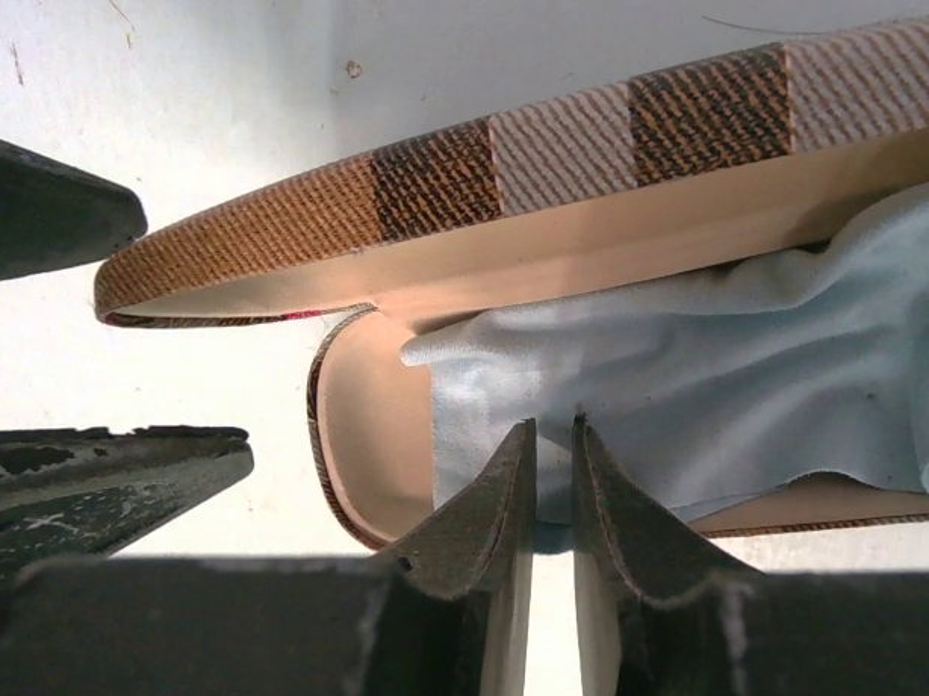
To be in line with the blue cloth @ (845,359), the fingertips should slide 5.9 centimetres to the right.
To be in line with the brown plaid case @ (823,94), the fingertips should slide 2.9 centimetres to the right.
